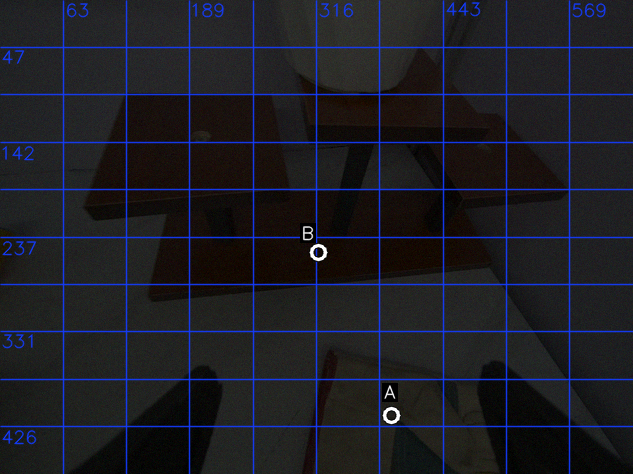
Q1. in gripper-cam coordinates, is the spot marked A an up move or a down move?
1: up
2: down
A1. 2

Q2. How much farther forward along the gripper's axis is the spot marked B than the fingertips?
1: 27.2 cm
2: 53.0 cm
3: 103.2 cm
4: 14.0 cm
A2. 1

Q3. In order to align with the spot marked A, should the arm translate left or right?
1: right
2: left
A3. 1

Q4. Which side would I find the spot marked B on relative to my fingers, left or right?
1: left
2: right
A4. 1

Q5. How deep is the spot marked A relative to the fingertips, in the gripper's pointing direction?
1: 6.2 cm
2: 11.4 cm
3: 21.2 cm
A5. 2

